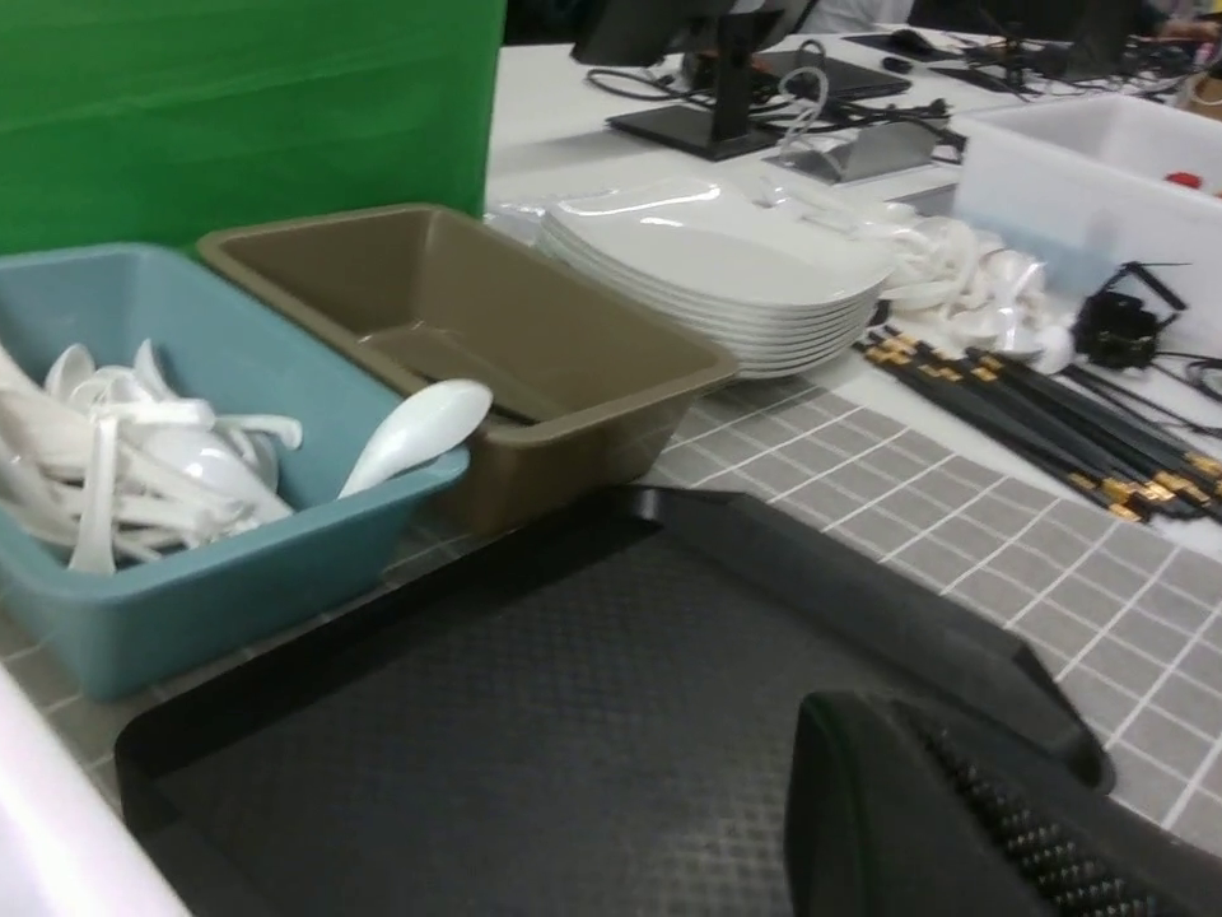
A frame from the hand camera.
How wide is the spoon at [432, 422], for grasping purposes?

3.2 centimeters

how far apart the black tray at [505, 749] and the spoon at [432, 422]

15.9 centimeters

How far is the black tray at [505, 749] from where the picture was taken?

51.1 centimeters

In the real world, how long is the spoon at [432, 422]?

7.7 centimeters

